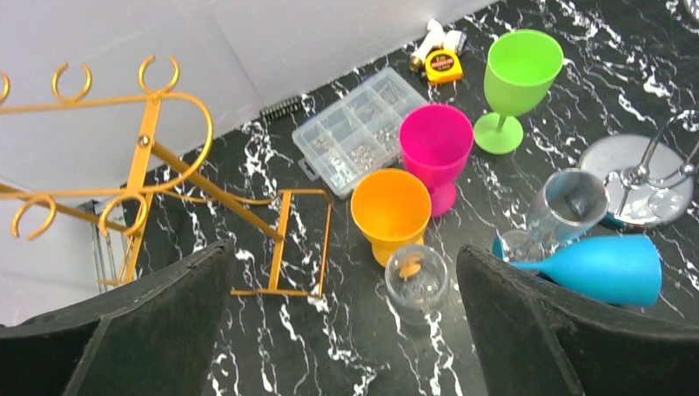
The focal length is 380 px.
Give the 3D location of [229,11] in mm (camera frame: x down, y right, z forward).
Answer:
(-251, -162, 509)

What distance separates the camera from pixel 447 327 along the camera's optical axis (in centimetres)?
49.8

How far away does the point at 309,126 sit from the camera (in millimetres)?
609

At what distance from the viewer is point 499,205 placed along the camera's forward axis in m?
0.549

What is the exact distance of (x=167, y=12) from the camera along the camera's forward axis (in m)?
0.478

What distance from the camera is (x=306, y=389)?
0.498 metres

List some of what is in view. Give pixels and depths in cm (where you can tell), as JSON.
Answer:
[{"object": "clear parts box", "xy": [358, 126]}, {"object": "blue wine glass", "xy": [606, 266]}, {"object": "gold rack", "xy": [144, 140], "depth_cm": 26.9}, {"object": "tape measure", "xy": [444, 65], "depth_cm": 63.9}]

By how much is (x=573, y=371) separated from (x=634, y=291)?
0.449 metres

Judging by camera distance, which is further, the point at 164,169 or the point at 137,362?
the point at 164,169

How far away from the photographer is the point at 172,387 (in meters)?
0.099

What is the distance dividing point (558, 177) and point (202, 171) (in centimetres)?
55.4

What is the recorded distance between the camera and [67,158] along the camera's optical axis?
0.594m

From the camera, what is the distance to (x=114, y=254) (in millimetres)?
659

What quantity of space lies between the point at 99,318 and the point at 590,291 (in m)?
0.498

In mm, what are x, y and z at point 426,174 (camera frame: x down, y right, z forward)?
(-26, 86, 426)

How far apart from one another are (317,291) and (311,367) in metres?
0.103

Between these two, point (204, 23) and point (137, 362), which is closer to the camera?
point (137, 362)
